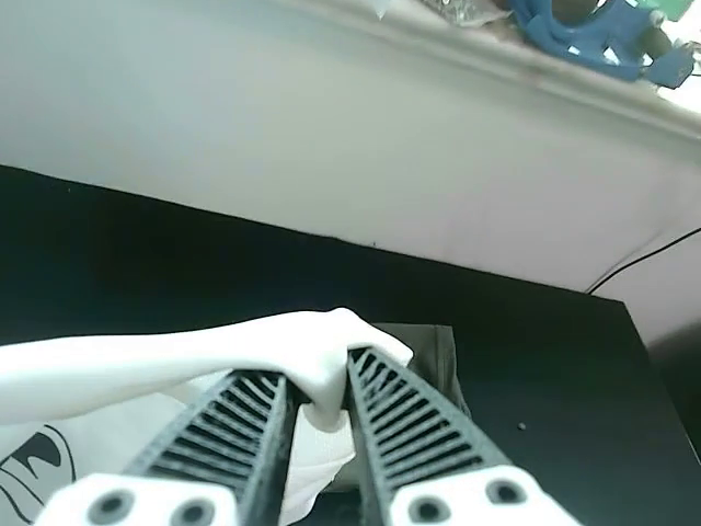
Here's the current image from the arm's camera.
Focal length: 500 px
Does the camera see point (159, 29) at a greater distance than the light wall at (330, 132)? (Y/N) N.
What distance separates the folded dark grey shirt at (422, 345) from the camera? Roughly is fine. It's roughly 47 centimeters from the lens.
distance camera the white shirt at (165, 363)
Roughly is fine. Close to 11 centimeters.
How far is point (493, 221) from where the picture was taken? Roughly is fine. 56 centimeters.
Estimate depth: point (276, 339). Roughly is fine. Estimated at 12 centimeters.
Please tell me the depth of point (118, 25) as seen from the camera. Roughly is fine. Around 41 centimeters.
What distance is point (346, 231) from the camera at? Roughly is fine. Approximately 57 centimeters.
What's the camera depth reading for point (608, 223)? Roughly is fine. Somewhere near 56 centimeters.
